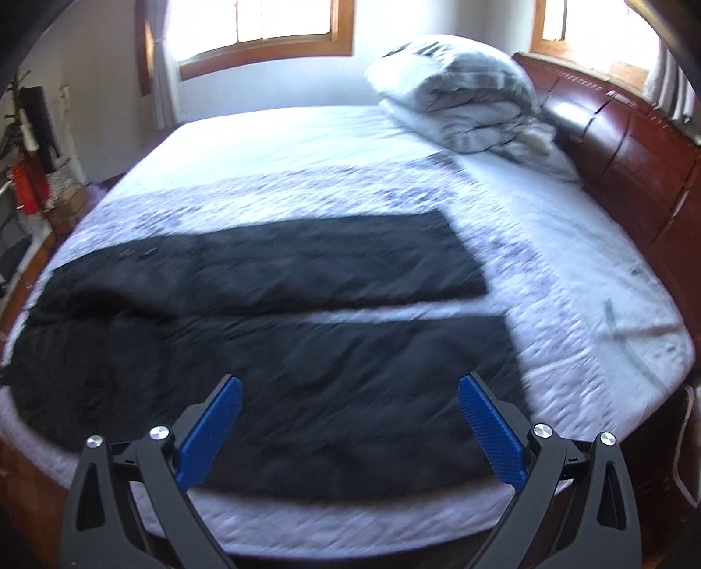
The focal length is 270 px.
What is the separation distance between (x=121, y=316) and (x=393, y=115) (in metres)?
1.249

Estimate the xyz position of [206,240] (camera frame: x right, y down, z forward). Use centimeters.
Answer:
(-23.7, -9.8, 40.0)

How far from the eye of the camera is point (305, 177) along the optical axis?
0.640 m

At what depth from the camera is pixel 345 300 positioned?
1.089 feet

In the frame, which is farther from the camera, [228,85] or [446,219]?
[228,85]

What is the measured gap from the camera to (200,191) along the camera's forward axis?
60.0cm

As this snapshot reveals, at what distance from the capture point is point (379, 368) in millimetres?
276

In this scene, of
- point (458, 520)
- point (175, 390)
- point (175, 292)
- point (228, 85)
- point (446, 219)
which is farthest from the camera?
point (228, 85)

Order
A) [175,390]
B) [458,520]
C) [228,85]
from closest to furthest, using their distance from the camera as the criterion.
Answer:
[458,520], [175,390], [228,85]

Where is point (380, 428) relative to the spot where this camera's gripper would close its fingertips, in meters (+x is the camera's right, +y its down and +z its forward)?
(0.028, 0.085, 0.106)

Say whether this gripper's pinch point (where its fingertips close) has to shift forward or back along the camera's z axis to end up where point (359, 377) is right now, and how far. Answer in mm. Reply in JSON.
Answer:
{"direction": "forward", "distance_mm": 139}

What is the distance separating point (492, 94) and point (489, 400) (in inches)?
45.79

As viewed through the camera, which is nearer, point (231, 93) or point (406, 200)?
point (406, 200)

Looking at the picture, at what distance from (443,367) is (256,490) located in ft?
0.759

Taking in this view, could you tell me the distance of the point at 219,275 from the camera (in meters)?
0.345

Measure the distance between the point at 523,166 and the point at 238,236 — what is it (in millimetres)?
992

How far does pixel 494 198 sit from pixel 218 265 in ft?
2.023

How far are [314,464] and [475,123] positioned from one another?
1109mm

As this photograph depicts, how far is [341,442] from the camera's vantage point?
0.227 m

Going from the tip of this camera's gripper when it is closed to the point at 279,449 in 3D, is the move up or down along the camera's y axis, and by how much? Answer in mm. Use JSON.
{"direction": "down", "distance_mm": 103}

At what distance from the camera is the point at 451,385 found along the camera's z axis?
26.5 centimetres

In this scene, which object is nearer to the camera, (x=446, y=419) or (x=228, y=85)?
(x=446, y=419)

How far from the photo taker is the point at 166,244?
394 mm

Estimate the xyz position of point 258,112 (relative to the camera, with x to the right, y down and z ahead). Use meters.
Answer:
(-0.492, -1.015, 1.151)

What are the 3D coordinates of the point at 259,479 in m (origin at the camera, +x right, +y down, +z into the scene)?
(-0.083, 0.166, 0.201)

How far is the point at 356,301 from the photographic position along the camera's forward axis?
33.1cm

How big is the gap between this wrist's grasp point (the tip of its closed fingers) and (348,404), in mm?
138
